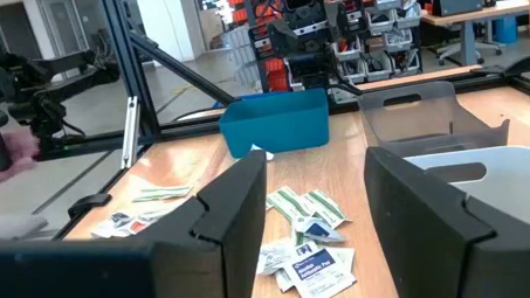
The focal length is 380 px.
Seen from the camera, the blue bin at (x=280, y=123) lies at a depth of 61 cm.
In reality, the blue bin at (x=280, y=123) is 17 cm wide.
